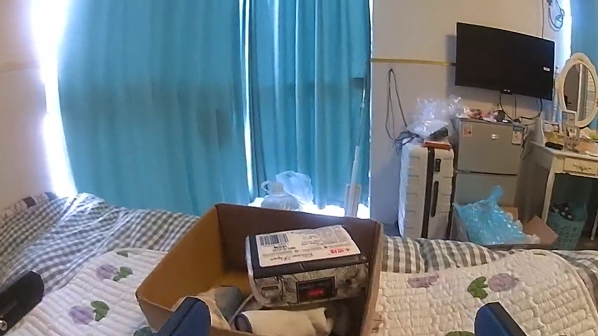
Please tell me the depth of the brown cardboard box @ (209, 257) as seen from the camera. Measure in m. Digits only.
0.382
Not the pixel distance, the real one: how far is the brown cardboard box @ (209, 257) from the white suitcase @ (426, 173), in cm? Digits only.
148.9
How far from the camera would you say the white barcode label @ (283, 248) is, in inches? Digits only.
12.2
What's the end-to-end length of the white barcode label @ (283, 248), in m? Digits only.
0.097
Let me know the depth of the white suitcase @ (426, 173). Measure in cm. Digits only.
170.7
